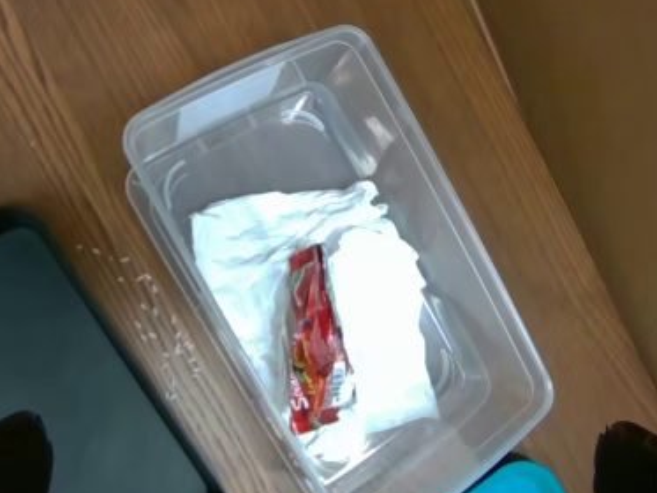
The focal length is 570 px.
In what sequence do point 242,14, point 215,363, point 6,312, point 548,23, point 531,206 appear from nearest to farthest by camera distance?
point 6,312, point 215,363, point 242,14, point 548,23, point 531,206

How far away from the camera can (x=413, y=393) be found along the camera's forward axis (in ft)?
1.554

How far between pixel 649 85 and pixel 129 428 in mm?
476

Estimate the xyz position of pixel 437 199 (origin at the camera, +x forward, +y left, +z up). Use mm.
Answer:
(412, -78, 34)

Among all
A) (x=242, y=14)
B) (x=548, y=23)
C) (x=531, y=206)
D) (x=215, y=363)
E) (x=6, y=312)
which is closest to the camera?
(x=6, y=312)

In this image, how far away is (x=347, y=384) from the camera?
433 mm

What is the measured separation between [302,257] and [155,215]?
11.5 cm

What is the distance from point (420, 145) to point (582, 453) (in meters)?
0.354

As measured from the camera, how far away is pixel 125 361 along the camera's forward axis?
1.376ft

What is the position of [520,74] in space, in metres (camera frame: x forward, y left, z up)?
(0.561, -0.189, 0.169)

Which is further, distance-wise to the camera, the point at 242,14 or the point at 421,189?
the point at 242,14

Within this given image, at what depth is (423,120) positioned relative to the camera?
52.4 cm

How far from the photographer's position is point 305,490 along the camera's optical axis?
456 mm

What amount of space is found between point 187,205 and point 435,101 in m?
0.248

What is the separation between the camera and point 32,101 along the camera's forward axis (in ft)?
1.369

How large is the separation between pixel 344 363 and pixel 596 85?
0.322m

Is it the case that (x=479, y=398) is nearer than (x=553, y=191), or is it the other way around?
(x=479, y=398)

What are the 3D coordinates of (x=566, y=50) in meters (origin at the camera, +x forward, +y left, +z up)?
(0.504, -0.211, 0.174)

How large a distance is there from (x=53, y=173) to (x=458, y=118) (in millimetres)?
351

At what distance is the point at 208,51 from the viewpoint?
1.520 ft

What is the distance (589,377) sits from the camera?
55.9 cm

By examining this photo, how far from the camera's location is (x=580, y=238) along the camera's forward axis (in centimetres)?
57.0
